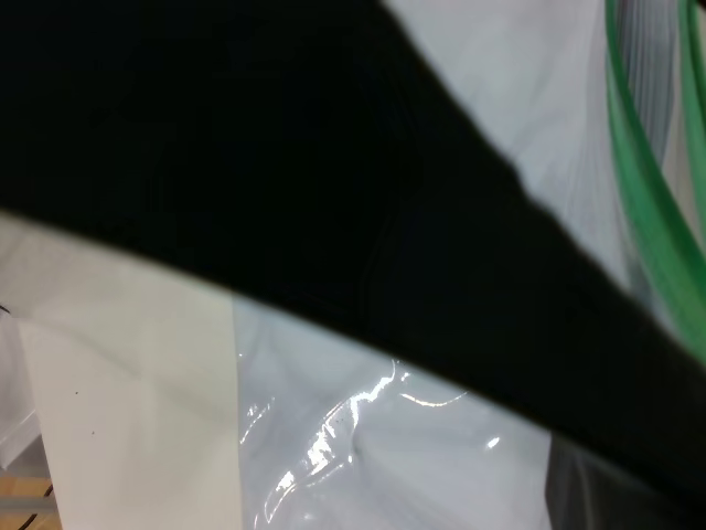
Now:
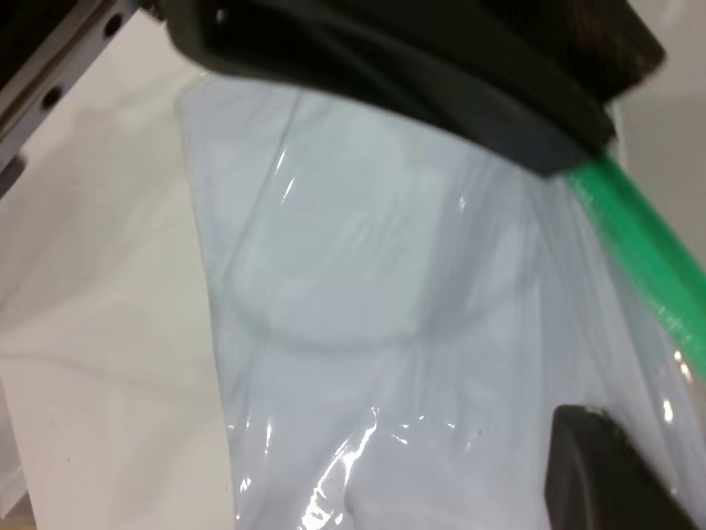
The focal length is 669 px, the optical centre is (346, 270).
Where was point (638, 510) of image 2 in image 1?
on the gripper
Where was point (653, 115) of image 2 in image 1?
out of view
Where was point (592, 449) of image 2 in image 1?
on the gripper
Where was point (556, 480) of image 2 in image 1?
on the gripper
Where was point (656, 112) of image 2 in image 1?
out of view
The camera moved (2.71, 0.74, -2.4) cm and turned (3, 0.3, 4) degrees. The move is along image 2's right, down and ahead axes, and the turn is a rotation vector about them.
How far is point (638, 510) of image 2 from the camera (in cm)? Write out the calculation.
Same point in image 1: it moves with the camera, so can't triangulate
Depth ≈ 9.1 cm
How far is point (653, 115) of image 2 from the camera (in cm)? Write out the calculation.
Same point in image 1: out of view, so can't triangulate
Depth ≈ 20.8 cm
